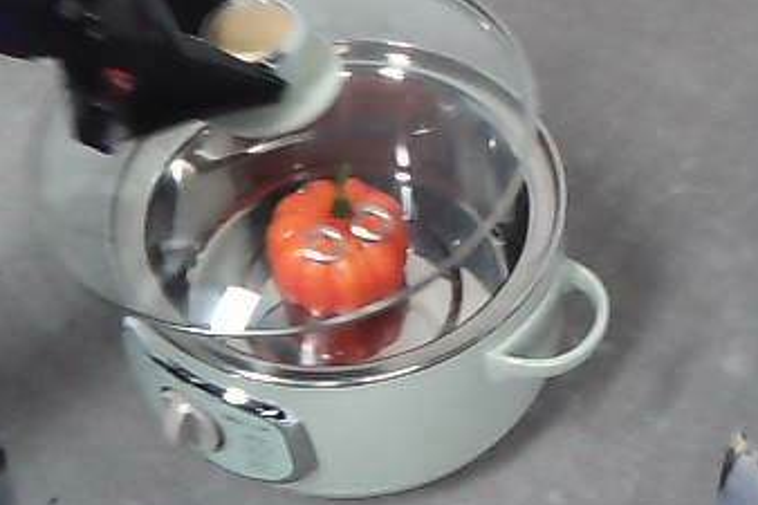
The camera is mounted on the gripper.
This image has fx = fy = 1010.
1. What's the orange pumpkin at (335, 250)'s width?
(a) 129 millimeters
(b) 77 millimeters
b
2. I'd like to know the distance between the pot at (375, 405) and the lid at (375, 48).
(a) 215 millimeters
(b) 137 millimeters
a
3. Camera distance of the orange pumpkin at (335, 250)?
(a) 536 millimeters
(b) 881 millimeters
a
